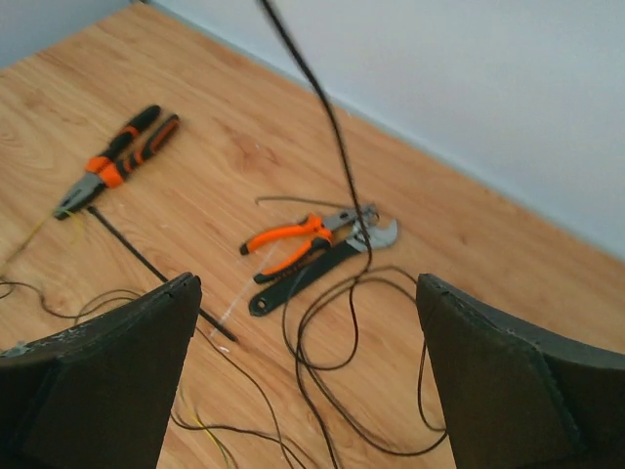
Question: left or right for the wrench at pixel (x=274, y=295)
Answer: left

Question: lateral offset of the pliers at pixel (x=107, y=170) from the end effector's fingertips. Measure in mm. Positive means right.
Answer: -239

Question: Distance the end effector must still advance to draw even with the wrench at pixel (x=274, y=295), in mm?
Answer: 122

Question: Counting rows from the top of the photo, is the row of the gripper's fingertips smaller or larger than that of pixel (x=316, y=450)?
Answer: smaller

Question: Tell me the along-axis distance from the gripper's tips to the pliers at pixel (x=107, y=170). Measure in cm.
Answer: 27.2

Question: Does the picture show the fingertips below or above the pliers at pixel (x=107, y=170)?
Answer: below

